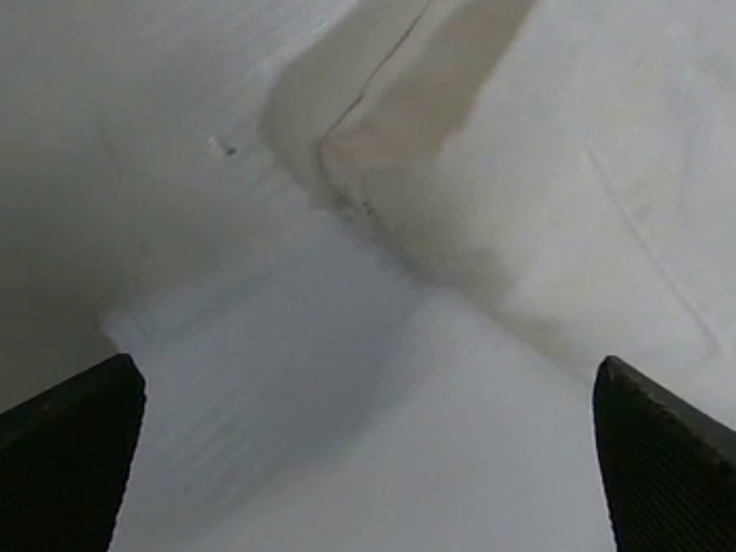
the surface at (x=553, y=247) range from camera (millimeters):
211
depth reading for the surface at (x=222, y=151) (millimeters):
153
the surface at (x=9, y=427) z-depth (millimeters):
108
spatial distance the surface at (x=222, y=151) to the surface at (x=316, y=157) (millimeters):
21
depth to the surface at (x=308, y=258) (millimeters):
173
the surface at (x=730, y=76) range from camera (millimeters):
225
